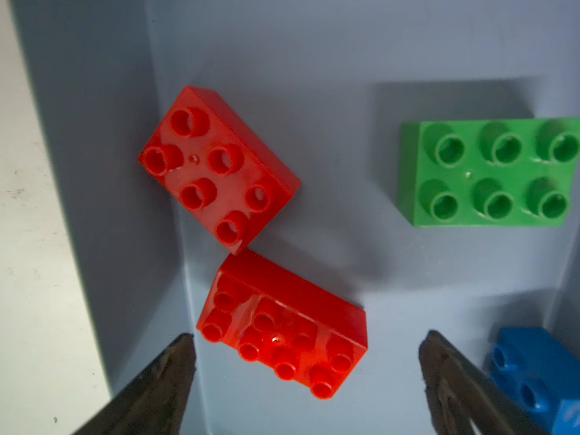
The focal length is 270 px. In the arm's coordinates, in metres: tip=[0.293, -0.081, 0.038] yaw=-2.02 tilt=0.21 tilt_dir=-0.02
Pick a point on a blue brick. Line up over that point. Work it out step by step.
Blue brick: pixel (538, 373)
Spot straight below the gripper: (312, 328)
Gap right in the picture ≈ 0.087 m
Gap up in the picture ≈ -0.014 m
Picture right, in the arm's axes = (cos(yaw), sin(yaw)) = (cos(-2.02), sin(-2.02)) = (-0.434, -0.901)
Picture up, in the arm's axes = (-sin(yaw), cos(yaw)) = (0.901, -0.434)
Move = gap right × picture right + gap up × picture up = 0.087 × (-0.434, -0.901) + (-0.014) × (0.901, -0.434) = (-0.050, -0.072) m
Goal = tip + move = (0.293, -0.081) + (-0.050, -0.072) = (0.243, -0.153) m
Distance to move = √((-0.050)² + (-0.072)²) = 0.088 m
Lined up already (within 0.02 m)? 0.088 ≥ 0.02, so no
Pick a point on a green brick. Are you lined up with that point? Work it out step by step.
Green brick: pixel (486, 173)
Spot straight below the gripper: (312, 328)
Gap right in the picture ≈ 0.055 m
Gap up in the picture ≈ 0.058 m
Picture right, in the arm's axes = (cos(yaw), sin(yaw)) = (cos(-2.02), sin(-2.02)) = (-0.434, -0.901)
Picture up, in the arm's axes = (-sin(yaw), cos(yaw)) = (0.901, -0.434)
Move = gap right × picture right + gap up × picture up = 0.055 × (-0.434, -0.901) + 0.058 × (0.901, -0.434) = (0.028, -0.075) m
Goal = tip + move = (0.293, -0.081) + (0.028, -0.075) = (0.321, -0.156) m
Distance to move = √(0.028² + (-0.075)²) = 0.080 m
Lined up (within 0.02 m)? 0.080 ≥ 0.02, so no
